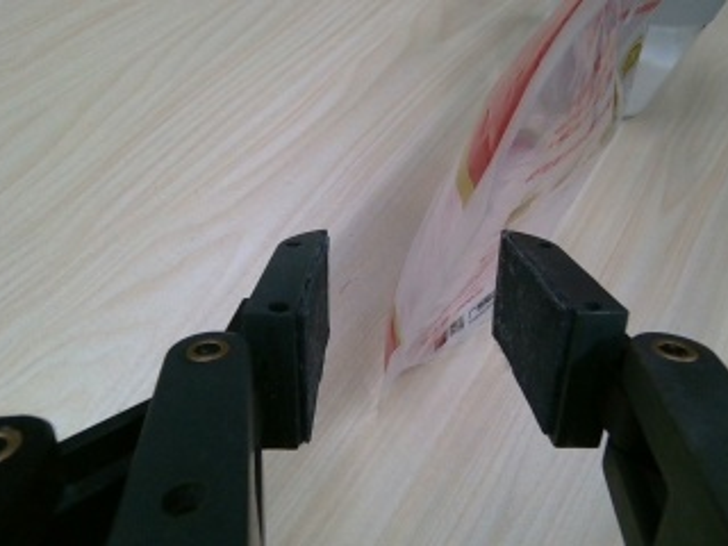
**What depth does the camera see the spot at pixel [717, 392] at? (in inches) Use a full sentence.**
Along the camera's viewing axis, the spot at pixel [717, 392] is 2.5 in out.

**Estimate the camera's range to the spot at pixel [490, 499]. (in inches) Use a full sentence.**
The depth of the spot at pixel [490, 499] is 7.5 in.

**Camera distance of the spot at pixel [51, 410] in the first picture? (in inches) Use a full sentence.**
Seen from the camera, the spot at pixel [51, 410] in the first picture lies at a depth of 7.6 in.

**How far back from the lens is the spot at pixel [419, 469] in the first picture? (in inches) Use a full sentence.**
The spot at pixel [419, 469] in the first picture has a depth from the camera of 7.7 in.

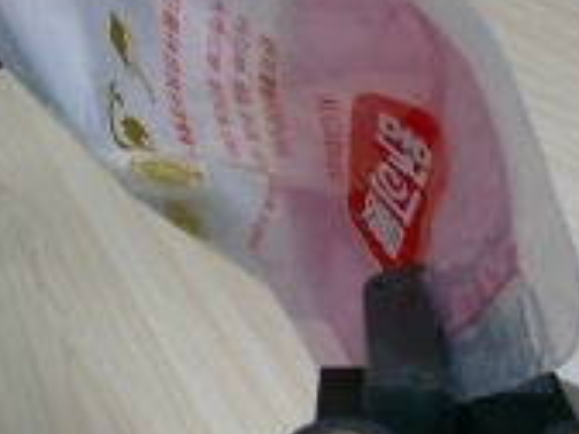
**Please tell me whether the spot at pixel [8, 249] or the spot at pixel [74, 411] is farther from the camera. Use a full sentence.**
In this photo, of the spot at pixel [8, 249] and the spot at pixel [74, 411], the more distant one is the spot at pixel [8, 249].

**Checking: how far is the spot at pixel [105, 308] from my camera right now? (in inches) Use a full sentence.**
The depth of the spot at pixel [105, 308] is 14.8 in.

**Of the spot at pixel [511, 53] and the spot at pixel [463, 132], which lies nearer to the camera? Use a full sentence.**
Depth-wise, of the spot at pixel [511, 53] and the spot at pixel [463, 132], the nearer is the spot at pixel [463, 132].

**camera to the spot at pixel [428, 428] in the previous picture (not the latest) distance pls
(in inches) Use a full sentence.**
The spot at pixel [428, 428] in the previous picture (not the latest) sits 8.0 in from the camera.

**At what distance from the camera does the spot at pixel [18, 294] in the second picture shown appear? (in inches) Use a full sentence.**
The distance from the camera to the spot at pixel [18, 294] in the second picture shown is 15.7 in.

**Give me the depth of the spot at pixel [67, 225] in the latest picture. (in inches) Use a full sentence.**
The distance between the lens and the spot at pixel [67, 225] in the latest picture is 17.1 in.

